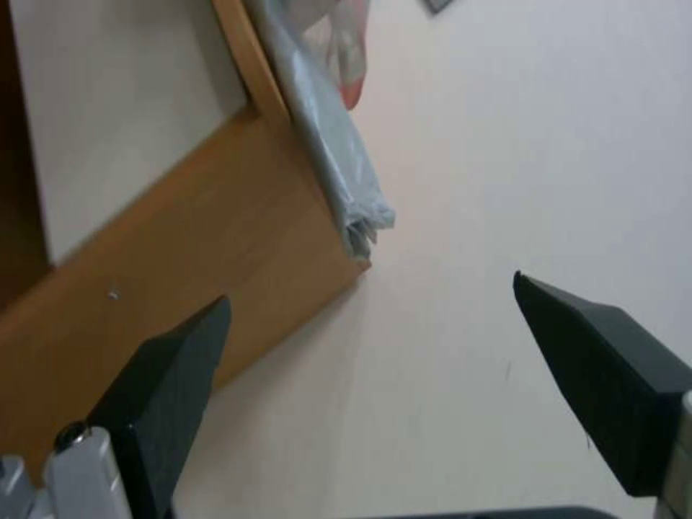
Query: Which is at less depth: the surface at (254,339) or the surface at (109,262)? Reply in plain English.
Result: The surface at (109,262).
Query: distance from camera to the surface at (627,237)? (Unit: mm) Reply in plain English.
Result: I'd estimate 428 millimeters.
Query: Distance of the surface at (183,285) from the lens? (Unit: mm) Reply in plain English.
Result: About 281 millimeters.
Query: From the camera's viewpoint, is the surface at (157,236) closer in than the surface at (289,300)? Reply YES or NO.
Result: YES
